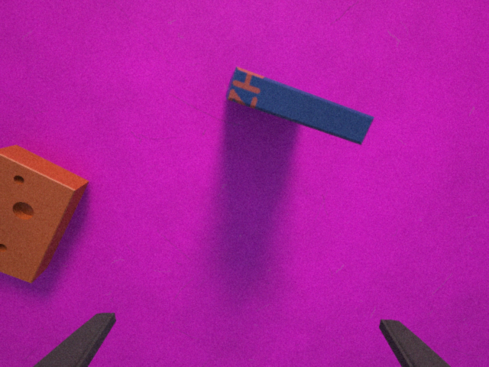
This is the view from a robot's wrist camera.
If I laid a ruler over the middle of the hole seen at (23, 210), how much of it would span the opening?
1.1cm
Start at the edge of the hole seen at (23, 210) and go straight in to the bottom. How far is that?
0.5cm
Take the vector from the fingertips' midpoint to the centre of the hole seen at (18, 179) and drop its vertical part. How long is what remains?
12.0cm
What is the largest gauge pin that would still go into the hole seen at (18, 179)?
0.5cm
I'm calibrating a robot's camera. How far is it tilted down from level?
69°
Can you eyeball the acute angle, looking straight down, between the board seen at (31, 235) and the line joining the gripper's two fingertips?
57°
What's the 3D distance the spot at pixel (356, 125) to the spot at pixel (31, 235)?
17.4cm
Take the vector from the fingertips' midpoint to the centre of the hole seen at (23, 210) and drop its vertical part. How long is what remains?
11.9cm
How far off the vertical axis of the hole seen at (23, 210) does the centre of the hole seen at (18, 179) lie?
1.8cm
